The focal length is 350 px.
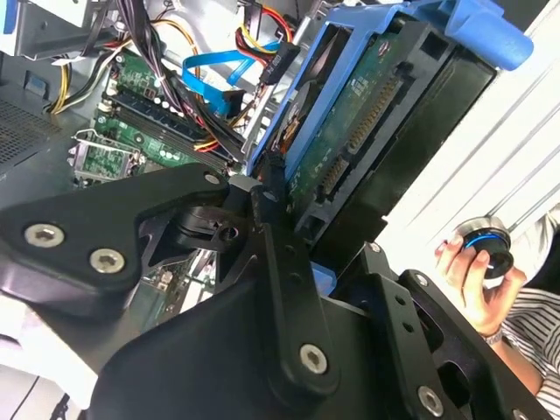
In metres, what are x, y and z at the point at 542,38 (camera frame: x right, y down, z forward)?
(0.260, -0.167, 0.337)

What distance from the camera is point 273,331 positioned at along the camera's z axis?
6.6 cm

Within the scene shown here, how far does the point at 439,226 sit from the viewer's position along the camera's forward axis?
452mm

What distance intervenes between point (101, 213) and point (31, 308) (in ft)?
0.073

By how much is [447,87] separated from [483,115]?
13.80 inches

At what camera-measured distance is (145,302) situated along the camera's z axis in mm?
438

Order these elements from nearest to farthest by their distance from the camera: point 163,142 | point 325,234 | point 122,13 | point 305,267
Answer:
1. point 305,267
2. point 325,234
3. point 122,13
4. point 163,142

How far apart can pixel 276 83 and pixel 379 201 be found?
112 mm

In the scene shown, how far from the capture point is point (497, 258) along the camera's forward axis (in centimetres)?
41.2

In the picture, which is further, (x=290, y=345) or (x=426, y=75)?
(x=426, y=75)

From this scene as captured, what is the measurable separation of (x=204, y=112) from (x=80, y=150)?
0.537 feet

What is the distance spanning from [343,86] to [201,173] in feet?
0.188

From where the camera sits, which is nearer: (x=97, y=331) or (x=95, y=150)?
(x=97, y=331)

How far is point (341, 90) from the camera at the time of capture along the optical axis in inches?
4.74

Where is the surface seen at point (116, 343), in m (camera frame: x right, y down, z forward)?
(-0.030, 0.025, 0.064)

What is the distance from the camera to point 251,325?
2.83 inches

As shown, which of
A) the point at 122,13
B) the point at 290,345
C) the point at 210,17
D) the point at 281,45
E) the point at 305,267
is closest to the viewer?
the point at 290,345

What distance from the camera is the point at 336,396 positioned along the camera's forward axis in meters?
0.065

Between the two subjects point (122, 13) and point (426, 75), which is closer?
point (426, 75)

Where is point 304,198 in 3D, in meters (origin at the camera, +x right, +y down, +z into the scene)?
(0.008, -0.003, 0.114)

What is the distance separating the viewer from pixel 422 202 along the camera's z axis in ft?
1.433

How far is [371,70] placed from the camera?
10.4 centimetres
